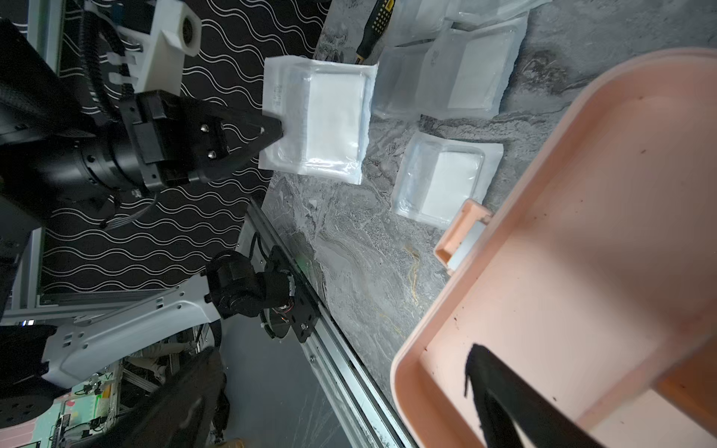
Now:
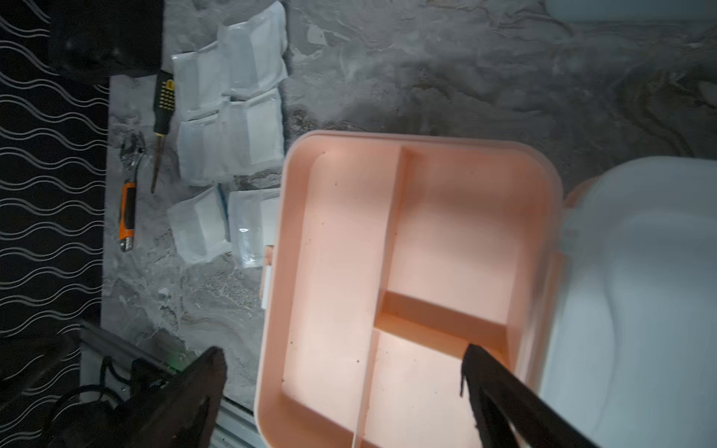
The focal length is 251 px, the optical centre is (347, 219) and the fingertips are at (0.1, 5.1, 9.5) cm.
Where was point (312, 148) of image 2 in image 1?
[623, 84]
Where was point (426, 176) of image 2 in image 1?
out of view
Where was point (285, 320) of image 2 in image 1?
[462, 293]
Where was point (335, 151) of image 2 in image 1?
[666, 99]
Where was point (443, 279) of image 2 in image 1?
out of view
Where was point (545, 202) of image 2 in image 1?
out of view
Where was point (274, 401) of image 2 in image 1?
[411, 366]
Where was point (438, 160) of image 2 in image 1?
out of view
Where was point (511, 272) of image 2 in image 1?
out of view
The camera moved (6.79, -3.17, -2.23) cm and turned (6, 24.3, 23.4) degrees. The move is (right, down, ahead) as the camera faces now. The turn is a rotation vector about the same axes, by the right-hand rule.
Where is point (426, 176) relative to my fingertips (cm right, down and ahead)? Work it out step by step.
Match in image 1: out of view, so can't triangulate
Estimated depth ≈ 16.3 cm
Right of the camera ≈ 5.1 cm
Down from the camera ≈ -2.6 cm
From the fingertips = (right, down, depth) - fingertips = (5.1, -2.6, 16.3) - (0.1, 5.1, 9.5) = (5.0, -7.7, 6.8) cm
Between the fingers? no
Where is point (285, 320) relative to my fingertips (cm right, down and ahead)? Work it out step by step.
Match in image 1: (462, 293)
Lens distortion: small
Corrected for the turn = (462, 293) rotated by (-6, -24.3, -23.4) degrees = (375, 284)
Disparity in x = 375 - 285 = 90 px
Pixels from centre = 375 - 347 = 28 px
Depth = (focal length × move right - pixels from centre × move ahead) / disparity = (251 × 6.79 - 28 × (-2.23)) / 90 = (1704.29 - (-62.44)) / 90 = 1766.73 / 90 = 19.6 cm
Right of the camera ≈ -4.8 cm
Down from the camera ≈ 7.4 cm
From the fingertips = (right, down, depth) - fingertips = (-4.8, 7.4, 19.6) - (0.1, 5.1, 9.5) = (-4.9, 2.3, 10.1) cm
Between the fingers? no
